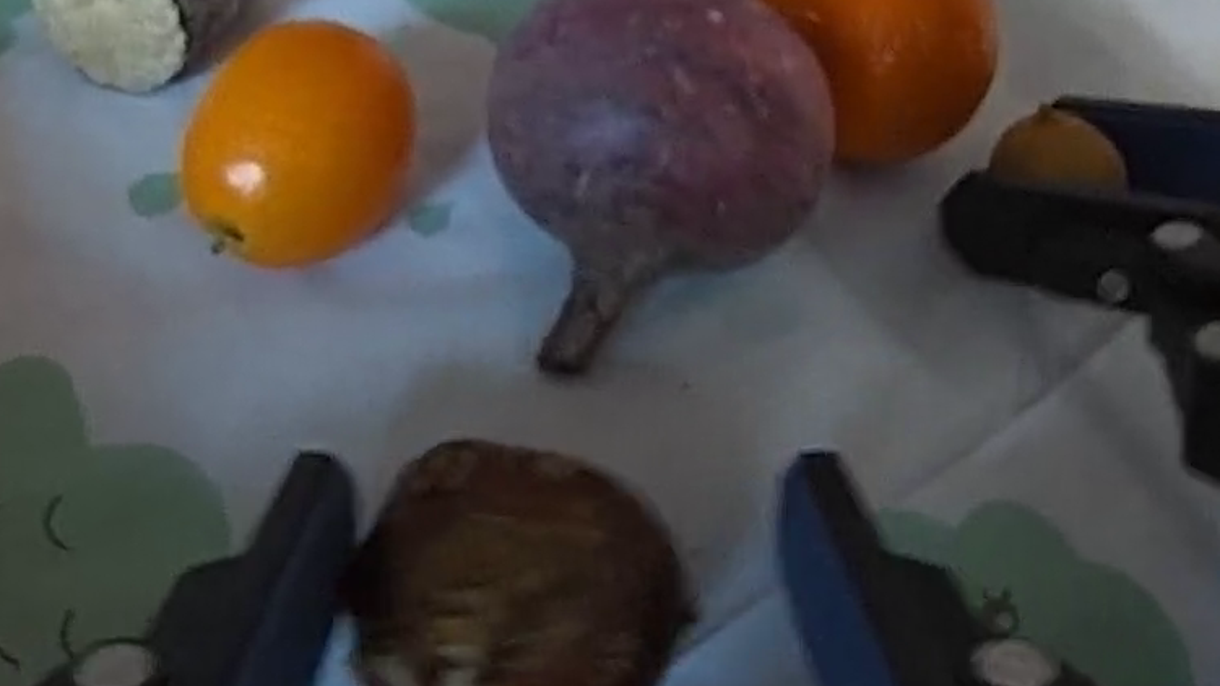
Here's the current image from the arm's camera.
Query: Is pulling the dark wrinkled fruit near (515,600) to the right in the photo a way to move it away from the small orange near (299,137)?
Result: Yes
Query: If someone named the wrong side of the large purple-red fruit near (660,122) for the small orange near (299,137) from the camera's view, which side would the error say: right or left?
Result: Right
